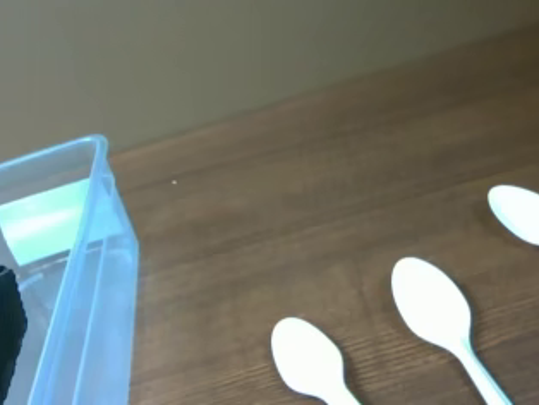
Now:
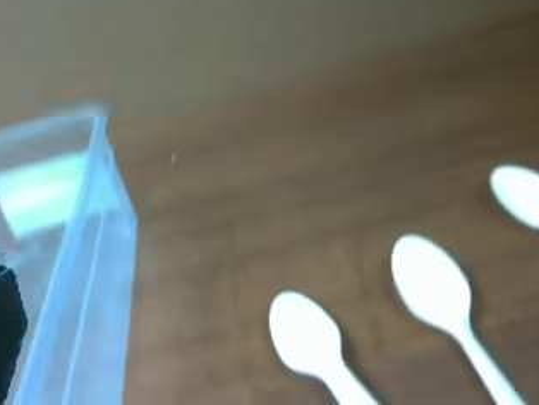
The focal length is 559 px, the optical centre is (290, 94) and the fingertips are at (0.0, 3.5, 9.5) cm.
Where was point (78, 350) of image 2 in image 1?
[82, 377]
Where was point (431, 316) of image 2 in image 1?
[431, 336]
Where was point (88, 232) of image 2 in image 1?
[90, 258]
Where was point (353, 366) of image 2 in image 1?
[355, 387]
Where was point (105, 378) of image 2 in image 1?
[110, 401]
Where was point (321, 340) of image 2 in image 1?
[323, 362]
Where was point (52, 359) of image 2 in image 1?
[57, 382]
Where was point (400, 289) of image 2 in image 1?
[400, 309]
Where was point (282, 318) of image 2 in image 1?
[284, 341]
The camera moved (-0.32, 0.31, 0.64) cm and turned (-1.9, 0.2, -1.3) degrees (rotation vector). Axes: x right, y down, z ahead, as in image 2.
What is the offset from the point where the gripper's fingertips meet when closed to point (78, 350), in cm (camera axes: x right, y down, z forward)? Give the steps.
Same point in image 1: (82, 377)
Lens distortion: small
With the camera's turn undone = (82, 377) rotated by (1.9, -0.2, 1.3) degrees = (77, 350)
Shift in x = 77 - 78 = -1 px, too small to triangulate
Depth by eye ≈ 26.7 cm
Right of the camera ≈ -10.2 cm
Down from the camera ≈ 12.4 cm
From the fingertips = (right, down, depth) - fingertips = (-10.2, 12.4, 26.7) - (0.0, 3.5, 9.5) = (-10.2, 8.9, 17.2) cm
If I closed now, would that point be between the fingertips? no
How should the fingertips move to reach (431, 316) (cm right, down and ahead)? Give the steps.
Same point in image 1: (431, 336)
Lens distortion: small
With the camera's turn undone = (431, 336) rotated by (1.9, -0.2, 1.3) degrees = (422, 317)
Shift in x = 422 - 431 = -9 px, too small to triangulate
Depth by eye ≈ 29.8 cm
Right of the camera = (x - centre x) × depth / focal length = (431 - 290) × 29.8 / 559 = 7.5 cm
Down from the camera = (y - centre y) × depth / focal length = (316 - 94) × 29.8 / 559 = 11.8 cm
From the fingertips = (right, down, depth) - fingertips = (7.5, 11.8, 29.8) - (0.0, 3.5, 9.5) = (7.5, 8.3, 20.3) cm
If I closed now, would that point be between the fingertips? no
